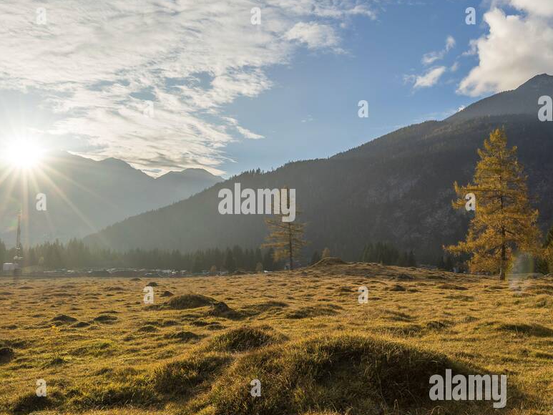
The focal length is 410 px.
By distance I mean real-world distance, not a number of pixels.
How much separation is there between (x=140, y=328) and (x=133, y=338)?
2109 mm

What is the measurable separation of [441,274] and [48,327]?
43.6 m

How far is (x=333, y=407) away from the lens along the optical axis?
31.4 ft

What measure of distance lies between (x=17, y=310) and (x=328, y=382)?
96.4 feet

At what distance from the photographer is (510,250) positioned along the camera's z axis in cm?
3942

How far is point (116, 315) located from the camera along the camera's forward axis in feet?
85.6

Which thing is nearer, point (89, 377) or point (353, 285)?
point (89, 377)

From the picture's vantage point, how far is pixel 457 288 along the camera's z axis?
3388cm

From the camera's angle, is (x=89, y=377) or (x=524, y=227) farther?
(x=524, y=227)

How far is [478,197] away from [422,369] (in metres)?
31.6

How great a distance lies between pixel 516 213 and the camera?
121 ft

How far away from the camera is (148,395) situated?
11.4 m

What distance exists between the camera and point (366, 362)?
11.1 metres

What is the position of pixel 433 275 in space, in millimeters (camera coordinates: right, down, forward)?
(18231, 8123, 48453)

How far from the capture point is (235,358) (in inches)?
496

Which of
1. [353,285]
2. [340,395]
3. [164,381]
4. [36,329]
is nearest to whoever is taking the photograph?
[340,395]

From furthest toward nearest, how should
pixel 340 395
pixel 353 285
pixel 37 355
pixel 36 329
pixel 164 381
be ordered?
pixel 353 285, pixel 36 329, pixel 37 355, pixel 164 381, pixel 340 395

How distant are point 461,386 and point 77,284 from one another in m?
60.0

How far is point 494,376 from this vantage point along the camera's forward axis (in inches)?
438

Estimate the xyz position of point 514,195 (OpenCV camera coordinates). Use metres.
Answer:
(21.00, -0.87, 37.65)

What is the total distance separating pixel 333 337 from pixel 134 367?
701cm

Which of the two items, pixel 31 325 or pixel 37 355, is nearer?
pixel 37 355

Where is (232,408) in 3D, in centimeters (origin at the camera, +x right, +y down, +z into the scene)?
(-112, 502, 975)
